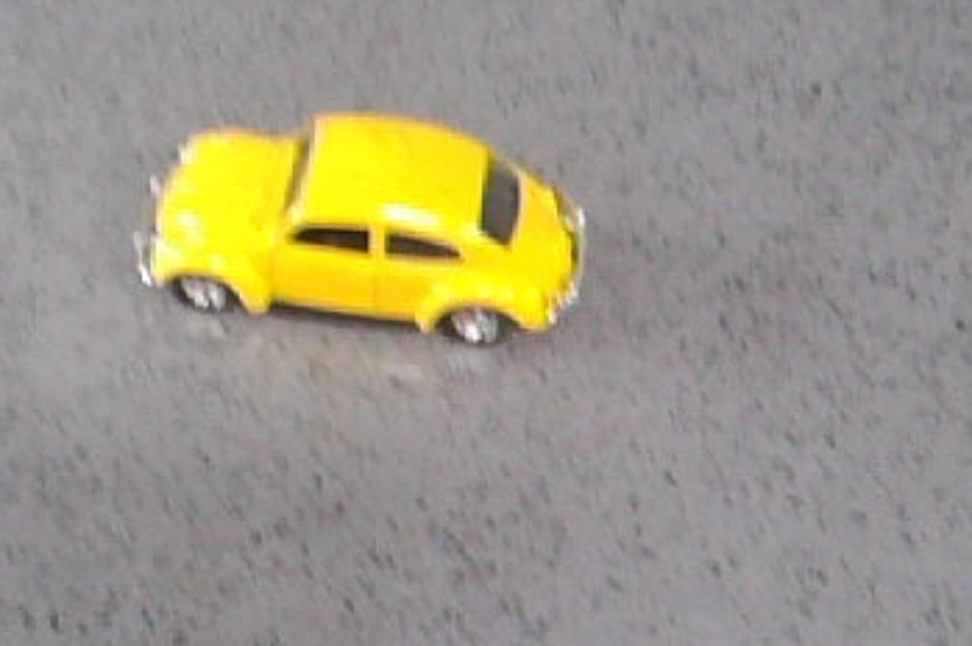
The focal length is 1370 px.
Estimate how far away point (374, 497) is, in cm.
32.3
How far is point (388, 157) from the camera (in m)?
0.33
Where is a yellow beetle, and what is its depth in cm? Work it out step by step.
Location: (360, 213)
Endpoints: (154, 195), (579, 248)
Apparent span = sqrt((579 - 154)^2 + (248 - 195)^2) = 428 px
Physical span: about 10.8 cm
Depth = focal length * physical span / apparent span = 1370 * 10.8 / 428 = 34.6 cm
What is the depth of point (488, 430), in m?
0.33
